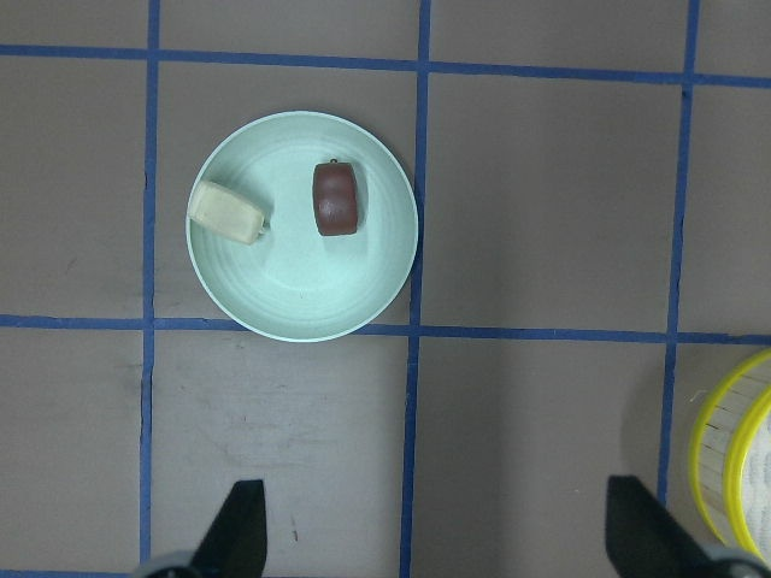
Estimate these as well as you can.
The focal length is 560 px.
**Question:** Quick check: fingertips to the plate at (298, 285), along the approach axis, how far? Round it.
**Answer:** 14 in

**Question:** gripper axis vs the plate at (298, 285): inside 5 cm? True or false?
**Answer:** false

